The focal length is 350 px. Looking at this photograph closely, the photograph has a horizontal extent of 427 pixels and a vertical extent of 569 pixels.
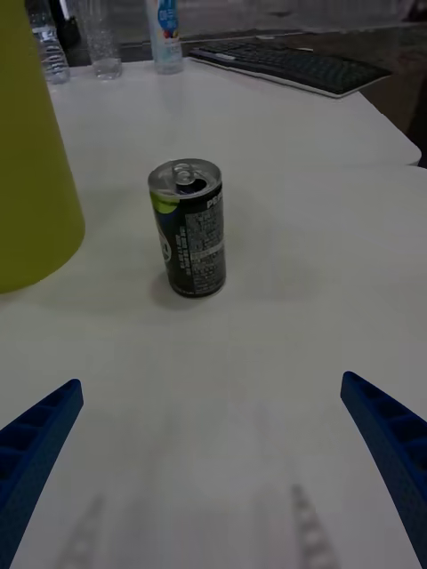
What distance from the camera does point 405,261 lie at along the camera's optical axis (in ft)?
1.035

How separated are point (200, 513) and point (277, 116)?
554 millimetres

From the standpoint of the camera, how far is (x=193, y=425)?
8.83 inches

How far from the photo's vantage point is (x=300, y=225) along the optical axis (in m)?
0.362

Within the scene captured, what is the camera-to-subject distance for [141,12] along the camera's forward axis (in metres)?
4.067

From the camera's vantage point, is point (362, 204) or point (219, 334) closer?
point (219, 334)

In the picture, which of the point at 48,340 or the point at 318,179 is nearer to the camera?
the point at 48,340

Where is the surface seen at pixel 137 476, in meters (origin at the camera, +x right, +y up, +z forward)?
(-0.043, -0.112, 0.203)

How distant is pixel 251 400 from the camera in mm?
234

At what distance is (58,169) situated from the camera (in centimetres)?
30.6

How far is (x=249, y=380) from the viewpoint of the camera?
0.803 feet

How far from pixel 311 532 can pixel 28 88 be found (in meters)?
0.335

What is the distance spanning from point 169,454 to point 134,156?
408 mm

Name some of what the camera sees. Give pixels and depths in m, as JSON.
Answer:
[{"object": "can", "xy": [188, 228], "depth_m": 0.247}, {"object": "keyboard", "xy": [286, 67], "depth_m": 0.676}]

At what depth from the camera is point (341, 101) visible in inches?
23.03

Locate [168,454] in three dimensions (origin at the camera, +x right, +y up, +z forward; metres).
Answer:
(-0.025, -0.102, 0.212)

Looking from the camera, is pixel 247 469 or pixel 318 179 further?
pixel 318 179

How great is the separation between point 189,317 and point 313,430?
126 millimetres
